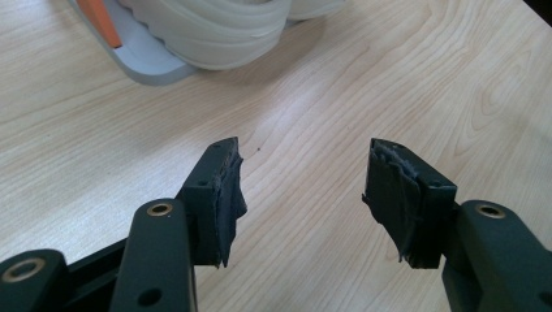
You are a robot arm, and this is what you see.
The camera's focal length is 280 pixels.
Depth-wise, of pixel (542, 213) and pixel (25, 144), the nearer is pixel (25, 144).
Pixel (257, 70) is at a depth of 22.3 cm.
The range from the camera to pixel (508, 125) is 29.7 cm.
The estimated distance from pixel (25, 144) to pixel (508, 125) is 41.3 cm.
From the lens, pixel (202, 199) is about 7.4 cm away.
